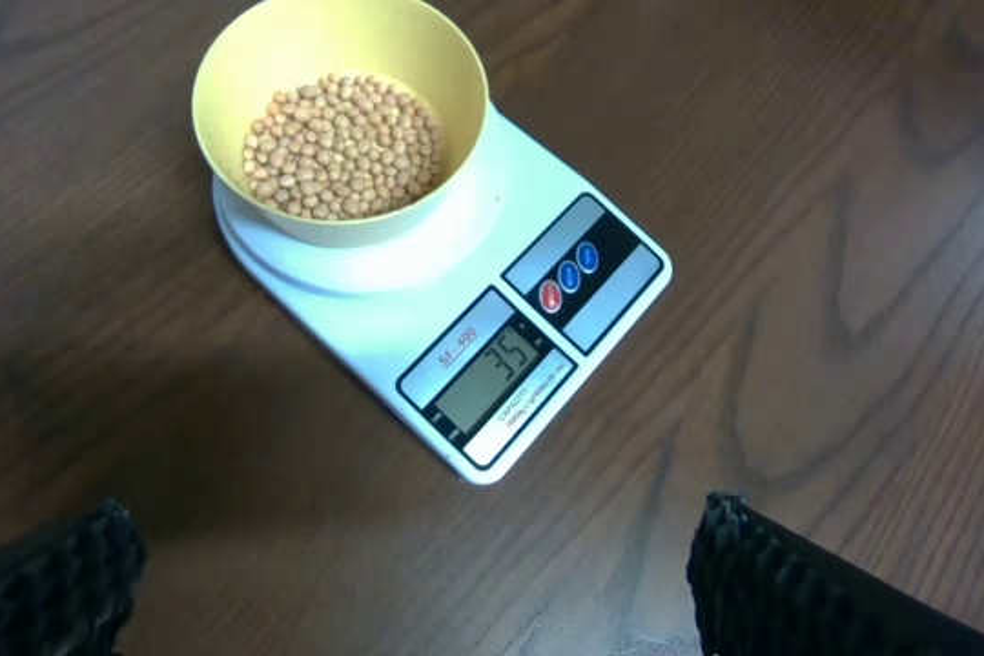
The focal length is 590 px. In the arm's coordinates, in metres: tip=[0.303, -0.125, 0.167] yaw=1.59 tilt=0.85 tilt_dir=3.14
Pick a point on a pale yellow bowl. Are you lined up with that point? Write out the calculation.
Pale yellow bowl: at (297, 39)
Spot straight below the gripper: (406, 558)
Gap right in the picture ~ -0.055 m
Gap up in the picture ~ 0.220 m
Picture right, in the arm's axes = (cos(yaw), sin(yaw)) = (cos(1.59), sin(1.59)) = (-0.019, 1.000)
Picture up, in the arm's axes = (-sin(yaw), cos(yaw)) = (-1.000, -0.019)
Move = gap right * picture right + gap up * picture up = -0.055 * (-0.019, 1.000) + 0.220 * (-1.000, -0.019) = (-0.219, -0.059) m
New position = tip + move = (0.303, -0.125) + (-0.219, -0.059) = (0.084, -0.184) m
Length of the move = sqrt((-0.219)**2 + (-0.059)**2) = 0.227 m
Lined up (within 0.02 m)? 0.227 >= 0.02, so no
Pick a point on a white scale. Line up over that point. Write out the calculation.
White scale: at (472, 312)
Spot straight below the gripper: (406, 558)
Gap right in the picture ~ 0.028 m
Gap up in the picture ~ 0.106 m
Picture right, in the arm's axes = (cos(yaw), sin(yaw)) = (cos(1.59), sin(1.59)) = (-0.019, 1.000)
Picture up, in the arm's axes = (-sin(yaw), cos(yaw)) = (-1.000, -0.019)
Move = gap right * picture right + gap up * picture up = 0.028 * (-0.019, 1.000) + 0.106 * (-1.000, -0.019) = (-0.107, 0.026) m
New position = tip + move = (0.303, -0.125) + (-0.107, 0.026) = (0.196, -0.099) m
Length of the move = sqrt((-0.107)**2 + 0.026**2) = 0.110 m
Lined up to begin with (within 0.02 m)? 0.110 >= 0.02, so no
